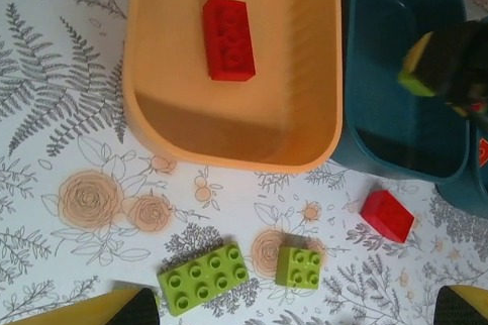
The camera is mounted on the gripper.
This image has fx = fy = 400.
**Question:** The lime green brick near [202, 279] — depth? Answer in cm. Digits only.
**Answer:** 28.9

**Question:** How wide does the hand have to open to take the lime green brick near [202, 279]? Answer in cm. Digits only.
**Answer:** 3.1

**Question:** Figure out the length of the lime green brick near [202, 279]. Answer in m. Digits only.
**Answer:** 0.063

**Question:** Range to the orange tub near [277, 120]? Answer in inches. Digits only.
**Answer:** 13.9

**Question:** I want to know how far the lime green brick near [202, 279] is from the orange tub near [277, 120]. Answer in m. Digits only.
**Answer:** 0.148

